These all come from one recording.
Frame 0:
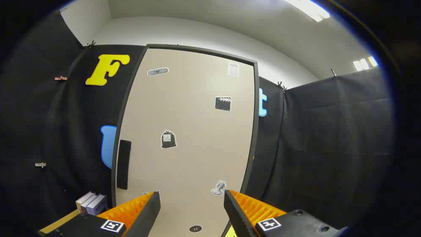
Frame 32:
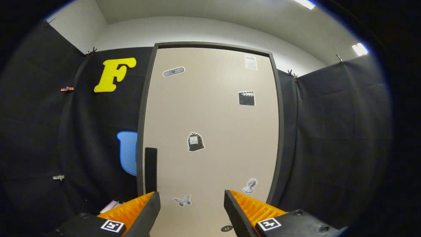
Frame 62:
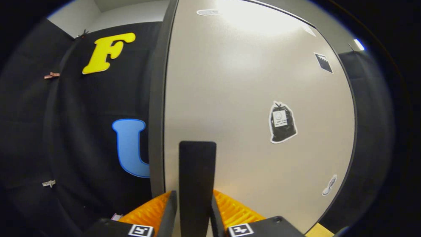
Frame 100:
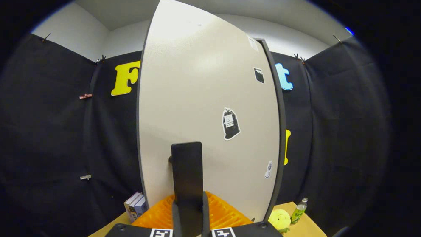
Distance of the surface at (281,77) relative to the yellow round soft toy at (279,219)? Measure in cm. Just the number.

109.0

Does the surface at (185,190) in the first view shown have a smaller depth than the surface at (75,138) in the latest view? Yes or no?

Yes.

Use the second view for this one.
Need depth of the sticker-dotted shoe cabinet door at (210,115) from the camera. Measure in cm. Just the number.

32.9

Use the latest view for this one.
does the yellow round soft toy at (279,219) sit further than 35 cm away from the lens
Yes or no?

Yes.

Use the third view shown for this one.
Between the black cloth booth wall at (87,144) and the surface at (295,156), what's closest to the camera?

surface at (295,156)

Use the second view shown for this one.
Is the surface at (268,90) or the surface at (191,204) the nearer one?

surface at (191,204)

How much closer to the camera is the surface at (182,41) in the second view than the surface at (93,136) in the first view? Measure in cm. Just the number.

27.2

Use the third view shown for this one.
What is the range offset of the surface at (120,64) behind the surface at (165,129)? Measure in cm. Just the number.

43.2

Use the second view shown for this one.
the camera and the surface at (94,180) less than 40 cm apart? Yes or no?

No.

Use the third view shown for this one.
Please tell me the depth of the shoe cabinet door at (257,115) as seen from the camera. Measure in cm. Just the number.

14.6

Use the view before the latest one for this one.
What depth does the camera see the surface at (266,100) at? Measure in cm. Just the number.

14.9

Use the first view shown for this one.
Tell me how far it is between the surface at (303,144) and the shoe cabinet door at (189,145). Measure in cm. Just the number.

95.2

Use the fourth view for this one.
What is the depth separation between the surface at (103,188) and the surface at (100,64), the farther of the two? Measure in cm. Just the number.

20.6

